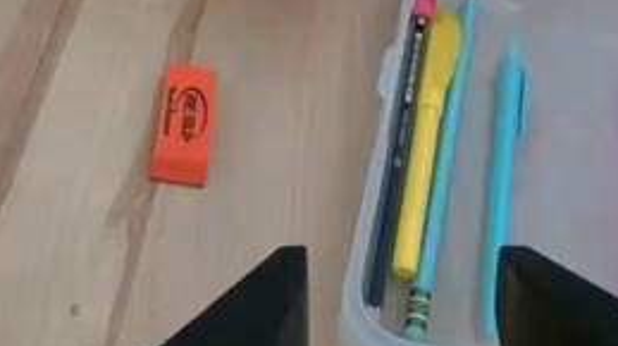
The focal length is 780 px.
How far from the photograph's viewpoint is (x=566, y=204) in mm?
327

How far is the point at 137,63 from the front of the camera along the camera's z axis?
305mm

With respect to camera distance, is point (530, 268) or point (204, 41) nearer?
point (530, 268)

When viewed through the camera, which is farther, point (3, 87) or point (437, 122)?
point (437, 122)

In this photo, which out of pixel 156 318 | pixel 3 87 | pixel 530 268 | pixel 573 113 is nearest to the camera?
pixel 530 268

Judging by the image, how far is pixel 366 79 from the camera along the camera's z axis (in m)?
0.334

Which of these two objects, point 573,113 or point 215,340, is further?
point 573,113

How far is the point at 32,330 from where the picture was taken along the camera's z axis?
244mm

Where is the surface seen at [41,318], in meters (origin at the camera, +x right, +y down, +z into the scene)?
(-0.084, 0.046, 0.246)

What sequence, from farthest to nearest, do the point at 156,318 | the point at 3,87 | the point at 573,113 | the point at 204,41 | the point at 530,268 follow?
the point at 573,113, the point at 204,41, the point at 3,87, the point at 156,318, the point at 530,268

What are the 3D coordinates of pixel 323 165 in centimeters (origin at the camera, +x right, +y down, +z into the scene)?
(0.6, -0.3, 30.5)

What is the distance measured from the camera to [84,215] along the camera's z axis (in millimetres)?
268

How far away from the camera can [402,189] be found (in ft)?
0.982

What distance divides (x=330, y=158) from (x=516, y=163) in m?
0.084

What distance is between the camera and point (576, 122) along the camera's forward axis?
0.355m

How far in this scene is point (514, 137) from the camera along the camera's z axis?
33.3 centimetres

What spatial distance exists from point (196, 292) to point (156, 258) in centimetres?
1.8

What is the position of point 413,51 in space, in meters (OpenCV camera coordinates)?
(0.046, -0.054, 0.338)

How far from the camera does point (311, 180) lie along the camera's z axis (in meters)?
0.301

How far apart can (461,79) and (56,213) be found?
179 millimetres

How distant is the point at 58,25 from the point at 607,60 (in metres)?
0.260

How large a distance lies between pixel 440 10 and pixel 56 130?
185 millimetres

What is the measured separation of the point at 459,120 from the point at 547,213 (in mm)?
54
